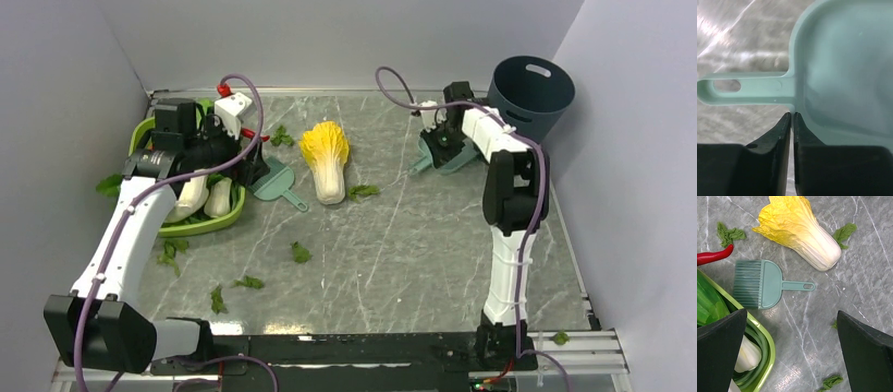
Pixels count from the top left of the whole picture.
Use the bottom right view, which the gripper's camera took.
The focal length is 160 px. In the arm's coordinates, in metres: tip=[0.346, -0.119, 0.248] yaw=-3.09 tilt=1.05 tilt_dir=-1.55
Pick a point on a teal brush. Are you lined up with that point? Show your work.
Teal brush: pixel (759, 284)
Spot straight below the gripper: (790, 318)
Offset right in the image ≈ -0.076 m
Offset up in the image ≈ 0.081 m
Image right, in the arm's axes = (cos(yaw), sin(yaw)) = (cos(-3.09), sin(-3.09)) = (-0.999, -0.052)
Image up, in the arm's axes = (-sin(yaw), cos(yaw)) = (0.052, -0.999)
Move = offset right × image right + offset up × image up = -0.076 × (-0.999, -0.052) + 0.081 × (0.052, -0.999) = (0.080, -0.077) m
New position = tip + move = (0.346, -0.119) + (0.080, -0.077) = (0.426, -0.196) m
Length of the move = √(0.080² + (-0.077)²) = 0.111 m
Lined up (within 0.02 m)? 0.111 ≥ 0.02, so no
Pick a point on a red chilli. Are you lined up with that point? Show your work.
Red chilli: pixel (708, 257)
Spot straight below the gripper: (790, 318)
Offset right in the image ≈ -0.148 m
Offset up in the image ≈ 0.104 m
Image right, in the arm's axes = (cos(yaw), sin(yaw)) = (cos(-3.09), sin(-3.09)) = (-0.999, -0.052)
Image up, in the arm's axes = (-sin(yaw), cos(yaw)) = (0.052, -0.999)
Move = offset right × image right + offset up × image up = -0.148 × (-0.999, -0.052) + 0.104 × (0.052, -0.999) = (0.153, -0.096) m
New position = tip + move = (0.346, -0.119) + (0.153, -0.096) = (0.499, -0.215) m
Length of the move = √(0.153² + (-0.096)²) = 0.181 m
Lined up (within 0.02 m)? 0.181 ≥ 0.02, so no
